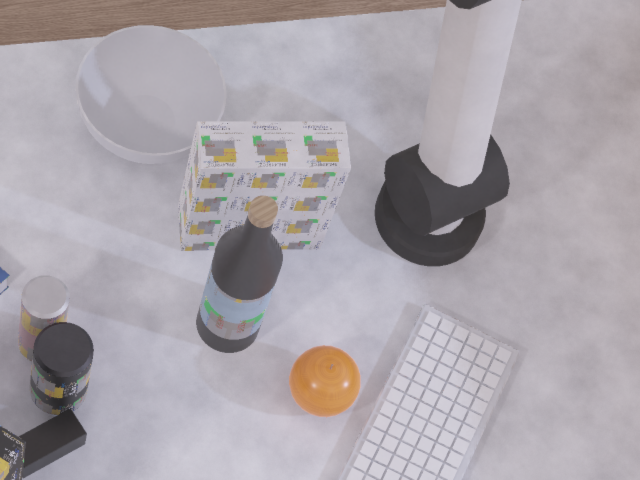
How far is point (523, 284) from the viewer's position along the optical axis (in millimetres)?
2425

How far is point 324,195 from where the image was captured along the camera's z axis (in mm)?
2269

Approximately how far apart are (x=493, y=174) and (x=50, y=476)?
0.625 m

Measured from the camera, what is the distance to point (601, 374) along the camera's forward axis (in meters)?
2.387

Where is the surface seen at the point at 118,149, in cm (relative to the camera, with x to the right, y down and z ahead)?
(-24.0, -10.8, 233.0)

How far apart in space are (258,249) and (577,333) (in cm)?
49.1

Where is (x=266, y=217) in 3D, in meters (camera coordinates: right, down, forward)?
(-0.056, -0.024, 2.063)

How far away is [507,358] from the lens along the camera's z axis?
7.729 feet

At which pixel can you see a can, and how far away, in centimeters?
[41,309], 215.4 centimeters

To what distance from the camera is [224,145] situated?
86.55 inches

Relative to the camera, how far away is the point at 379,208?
94.57 inches

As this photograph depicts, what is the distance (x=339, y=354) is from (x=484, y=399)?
0.194 m

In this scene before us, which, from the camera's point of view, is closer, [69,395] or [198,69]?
[69,395]

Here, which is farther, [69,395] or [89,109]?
[89,109]

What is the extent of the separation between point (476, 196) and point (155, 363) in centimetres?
42.7

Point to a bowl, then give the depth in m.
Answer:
(148, 92), 2.450 m

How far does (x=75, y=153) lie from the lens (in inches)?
94.49

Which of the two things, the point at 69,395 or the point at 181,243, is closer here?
the point at 69,395

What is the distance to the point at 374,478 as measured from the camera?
7.417 ft
